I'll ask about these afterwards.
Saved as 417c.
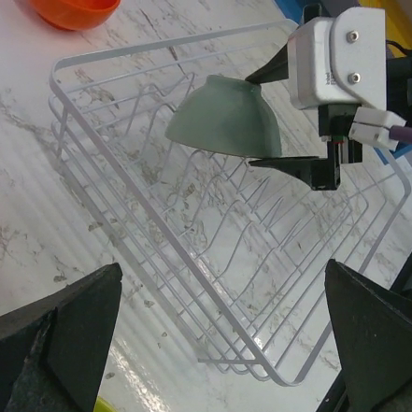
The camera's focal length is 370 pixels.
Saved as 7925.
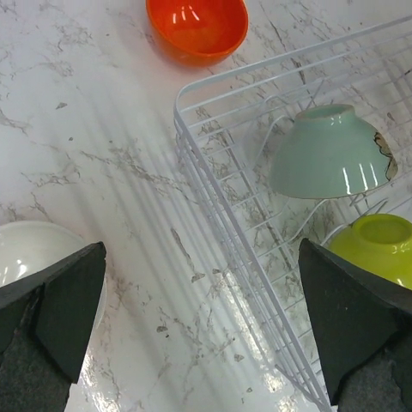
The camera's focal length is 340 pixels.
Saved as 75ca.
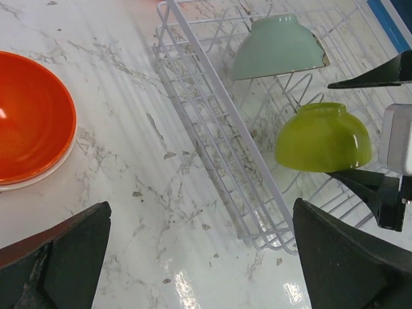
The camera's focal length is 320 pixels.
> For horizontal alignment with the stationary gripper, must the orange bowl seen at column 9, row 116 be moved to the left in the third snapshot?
Nope
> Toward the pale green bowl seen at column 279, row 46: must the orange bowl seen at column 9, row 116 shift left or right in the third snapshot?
right
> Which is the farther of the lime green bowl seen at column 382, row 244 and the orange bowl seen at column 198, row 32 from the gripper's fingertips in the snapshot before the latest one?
orange bowl
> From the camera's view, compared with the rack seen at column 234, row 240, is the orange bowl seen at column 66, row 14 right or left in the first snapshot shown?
left
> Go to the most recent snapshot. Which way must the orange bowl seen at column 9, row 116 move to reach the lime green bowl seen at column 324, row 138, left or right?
right
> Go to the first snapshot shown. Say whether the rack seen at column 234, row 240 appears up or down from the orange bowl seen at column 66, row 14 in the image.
down
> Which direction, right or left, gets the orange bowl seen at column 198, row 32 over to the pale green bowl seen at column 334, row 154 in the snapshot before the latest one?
right
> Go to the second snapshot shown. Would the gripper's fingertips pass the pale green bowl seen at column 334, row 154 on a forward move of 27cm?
Yep
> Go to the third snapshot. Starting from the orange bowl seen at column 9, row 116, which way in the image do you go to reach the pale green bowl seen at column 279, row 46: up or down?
up
